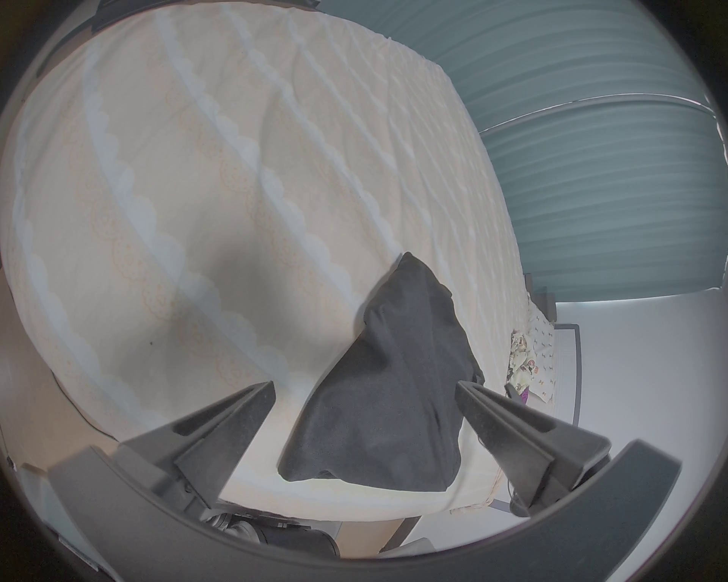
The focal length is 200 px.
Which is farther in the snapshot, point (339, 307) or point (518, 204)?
point (518, 204)

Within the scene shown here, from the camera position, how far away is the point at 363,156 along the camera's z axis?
178mm

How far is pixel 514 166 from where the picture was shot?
1004 mm

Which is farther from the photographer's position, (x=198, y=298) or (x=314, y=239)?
(x=314, y=239)

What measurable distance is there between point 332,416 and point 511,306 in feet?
2.828

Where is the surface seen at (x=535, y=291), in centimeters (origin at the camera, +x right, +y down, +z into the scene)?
(174.1, 0.6, 159.7)

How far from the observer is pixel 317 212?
0.141 meters

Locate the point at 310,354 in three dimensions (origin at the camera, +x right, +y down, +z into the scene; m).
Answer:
(-0.036, 0.044, 0.131)

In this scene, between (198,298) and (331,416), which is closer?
(198,298)

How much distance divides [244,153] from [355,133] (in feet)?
0.408

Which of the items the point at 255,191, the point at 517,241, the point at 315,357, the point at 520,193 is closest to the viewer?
the point at 255,191

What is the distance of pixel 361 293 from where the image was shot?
0.541ft

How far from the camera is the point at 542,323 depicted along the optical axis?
1.171 metres

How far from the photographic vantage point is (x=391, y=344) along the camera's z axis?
0.496 feet

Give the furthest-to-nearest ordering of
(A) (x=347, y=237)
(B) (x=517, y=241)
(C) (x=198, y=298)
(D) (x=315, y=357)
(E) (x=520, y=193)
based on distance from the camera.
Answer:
1. (B) (x=517, y=241)
2. (E) (x=520, y=193)
3. (A) (x=347, y=237)
4. (D) (x=315, y=357)
5. (C) (x=198, y=298)

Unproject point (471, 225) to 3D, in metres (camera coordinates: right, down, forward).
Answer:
(0.233, -0.142, 0.378)

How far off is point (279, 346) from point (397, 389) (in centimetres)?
10.6

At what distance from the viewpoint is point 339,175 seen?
6.14 inches

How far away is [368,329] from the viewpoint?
0.509 ft

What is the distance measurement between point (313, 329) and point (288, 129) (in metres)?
0.158

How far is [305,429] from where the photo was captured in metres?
0.116

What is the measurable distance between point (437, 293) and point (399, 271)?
2.12 inches
